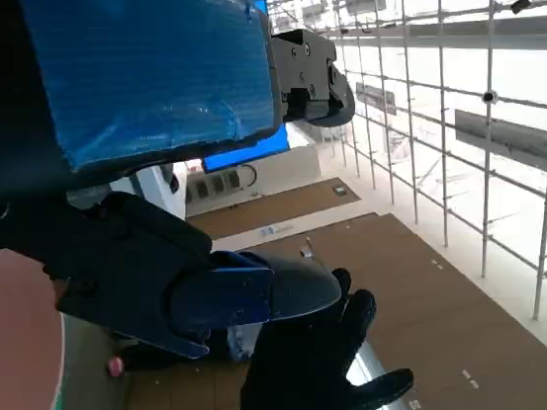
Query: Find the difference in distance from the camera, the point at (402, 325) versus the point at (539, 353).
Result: Close to 0.4 m.
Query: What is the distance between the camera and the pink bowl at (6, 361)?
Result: The depth is 0.3 m.
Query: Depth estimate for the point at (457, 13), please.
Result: Looks like 3.0 m.
